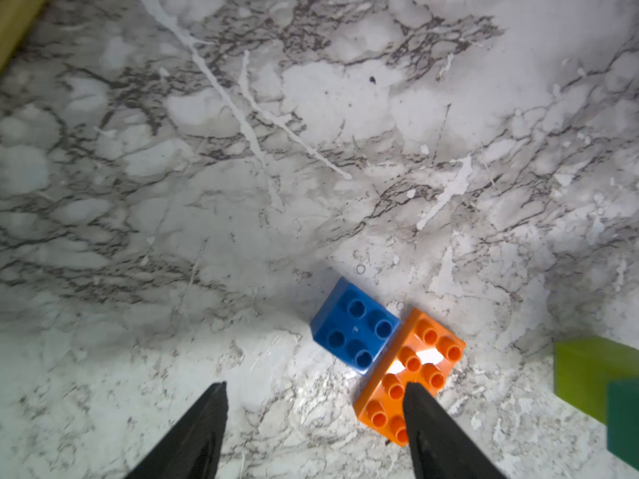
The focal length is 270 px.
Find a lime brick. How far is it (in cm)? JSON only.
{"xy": [592, 361], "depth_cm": 14.0}
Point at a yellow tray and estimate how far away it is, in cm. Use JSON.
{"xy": [11, 15], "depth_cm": 10.9}
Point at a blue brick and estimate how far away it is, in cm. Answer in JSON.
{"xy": [352, 325], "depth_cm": 12.6}
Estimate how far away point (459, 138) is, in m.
0.144
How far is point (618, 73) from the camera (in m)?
0.152
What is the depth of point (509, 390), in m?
0.158
